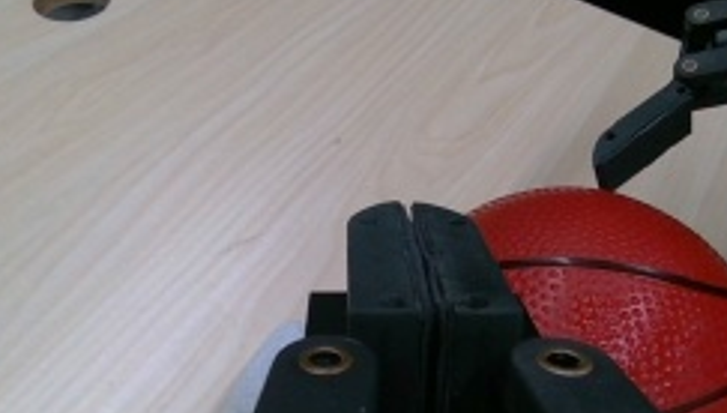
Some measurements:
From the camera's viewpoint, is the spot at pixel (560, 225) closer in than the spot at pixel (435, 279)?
No

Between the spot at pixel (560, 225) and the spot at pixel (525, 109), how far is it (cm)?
About 22.9 cm

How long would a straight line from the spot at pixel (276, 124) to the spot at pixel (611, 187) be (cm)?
About 20.6 cm

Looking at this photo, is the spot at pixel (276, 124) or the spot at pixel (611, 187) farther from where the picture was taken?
The spot at pixel (276, 124)

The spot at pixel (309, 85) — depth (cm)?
About 40.6 cm

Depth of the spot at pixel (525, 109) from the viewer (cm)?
About 41.3 cm

